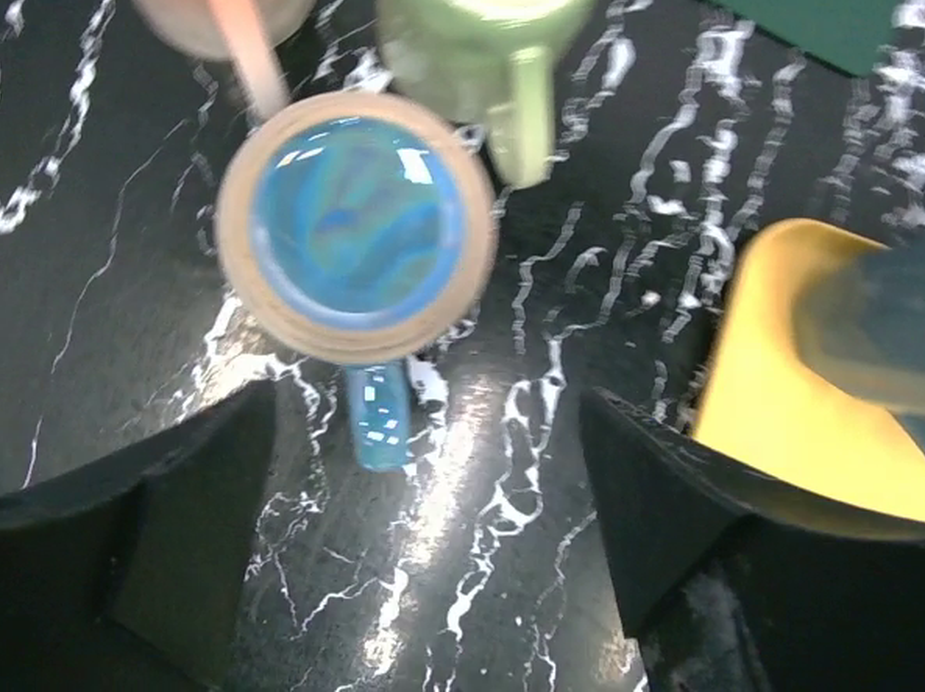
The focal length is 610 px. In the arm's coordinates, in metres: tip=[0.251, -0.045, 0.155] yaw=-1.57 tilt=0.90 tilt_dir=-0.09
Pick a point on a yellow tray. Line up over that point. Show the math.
Yellow tray: at (771, 415)
Going straight down, the gripper lands at: (413, 386)
Offset right in the image ≈ 0.194 m
Offset up in the image ≈ -0.021 m
Image right, in the arm's axes = (cos(yaw), sin(yaw)) = (cos(-1.57), sin(-1.57)) = (0.001, -1.000)
Image up, in the arm's axes = (-sin(yaw), cos(yaw)) = (1.000, 0.001)
Move = offset right * image right + offset up * image up = 0.194 * (0.001, -1.000) + (-0.021) * (1.000, 0.001) = (-0.021, -0.194) m
Target = tip + move = (0.251, -0.045) + (-0.021, -0.194) = (0.230, -0.239) m
Length of the move = sqrt((-0.021)^2 + (-0.194)^2) = 0.195 m
Already lined up (within 0.02 m)? 0.195 >= 0.02, so no
